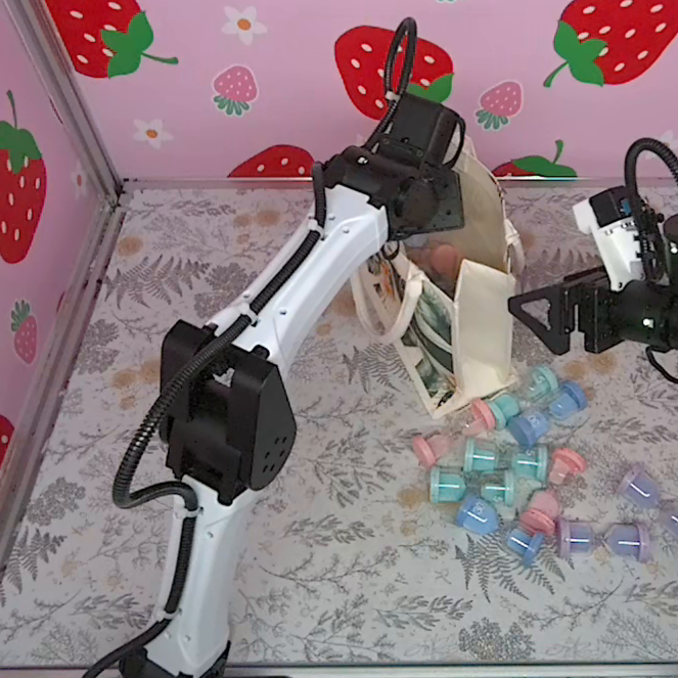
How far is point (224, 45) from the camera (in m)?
1.07
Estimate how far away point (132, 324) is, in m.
1.06
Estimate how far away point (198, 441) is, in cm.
57.5
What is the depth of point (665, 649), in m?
0.80
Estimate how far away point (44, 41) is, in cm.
102.5
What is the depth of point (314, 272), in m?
0.60
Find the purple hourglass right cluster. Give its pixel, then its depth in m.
(640, 487), 0.882 m
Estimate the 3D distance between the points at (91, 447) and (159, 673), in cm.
37.7
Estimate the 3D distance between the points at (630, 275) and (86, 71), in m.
0.85
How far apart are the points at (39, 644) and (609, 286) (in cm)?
71.2
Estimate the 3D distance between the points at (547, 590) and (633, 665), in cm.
11.2
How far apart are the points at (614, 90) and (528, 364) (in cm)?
44.6
